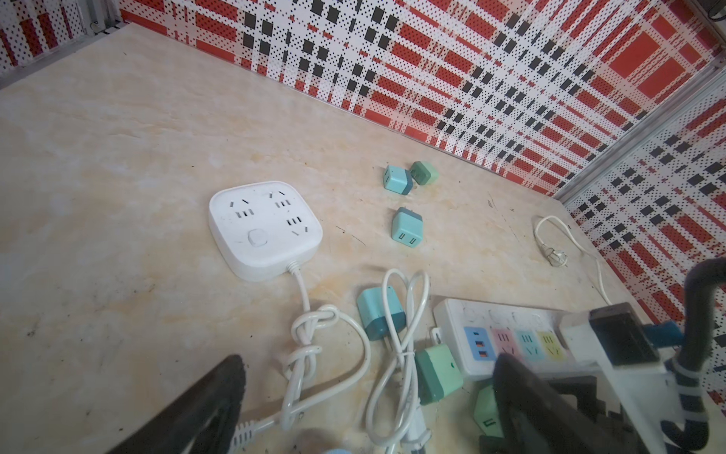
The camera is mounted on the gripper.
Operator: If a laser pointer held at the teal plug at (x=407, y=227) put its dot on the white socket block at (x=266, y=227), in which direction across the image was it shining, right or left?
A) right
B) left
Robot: B
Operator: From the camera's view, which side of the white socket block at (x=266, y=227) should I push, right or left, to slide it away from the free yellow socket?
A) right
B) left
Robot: A
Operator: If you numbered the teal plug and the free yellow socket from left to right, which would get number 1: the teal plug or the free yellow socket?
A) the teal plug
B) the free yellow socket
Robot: A
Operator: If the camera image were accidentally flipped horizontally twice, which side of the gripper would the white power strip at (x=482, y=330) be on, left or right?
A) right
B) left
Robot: A
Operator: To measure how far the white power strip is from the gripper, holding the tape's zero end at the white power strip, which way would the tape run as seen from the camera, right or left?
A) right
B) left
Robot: B
